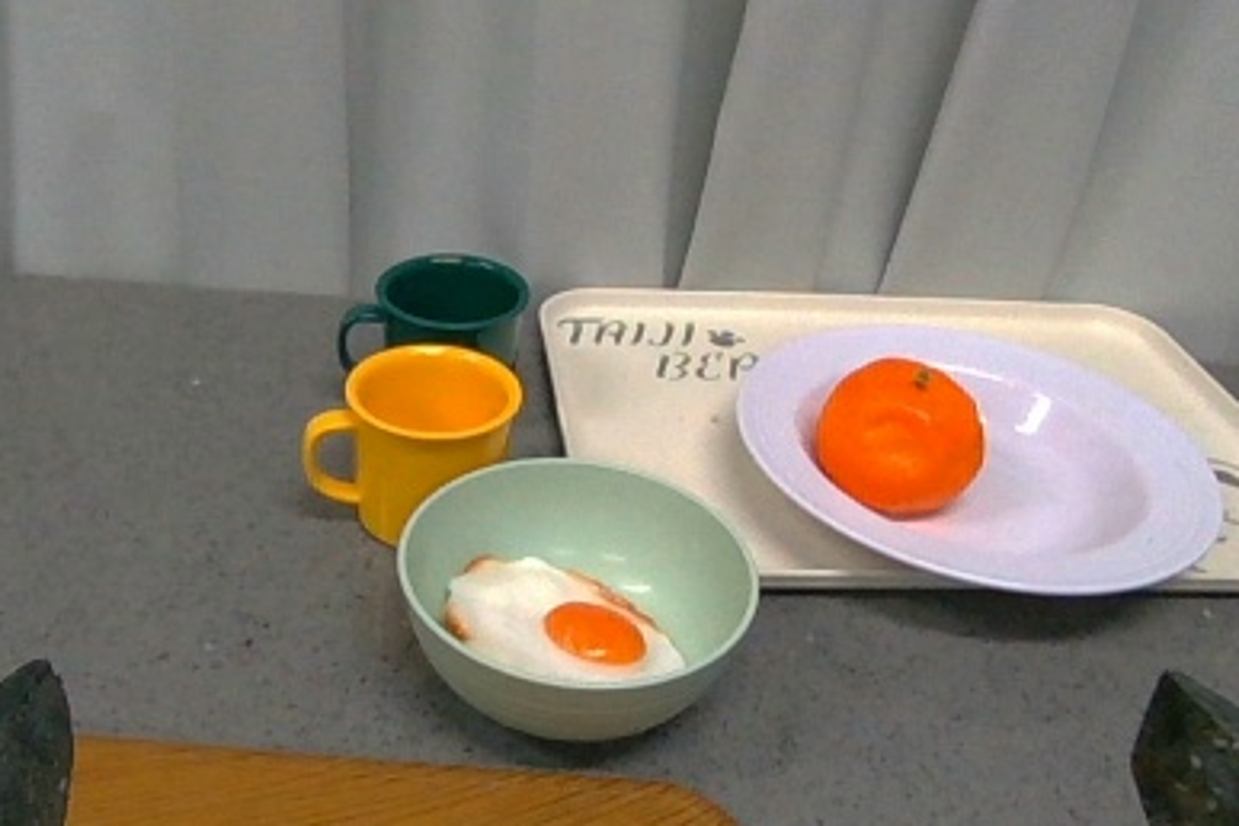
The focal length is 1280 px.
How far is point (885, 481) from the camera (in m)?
0.582
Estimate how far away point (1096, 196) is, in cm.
73.9
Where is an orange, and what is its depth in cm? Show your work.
Location: (901, 427)
Endpoints: (842, 380), (958, 495)
Size in the image = √((958 − 842)² + (495 − 380)²) = 163 px
True size ≈ 7.5 cm
Depth = focal length × true size / size in the image = 1280 × 7.5 / 163 = 58.9 cm
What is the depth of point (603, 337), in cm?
74.6
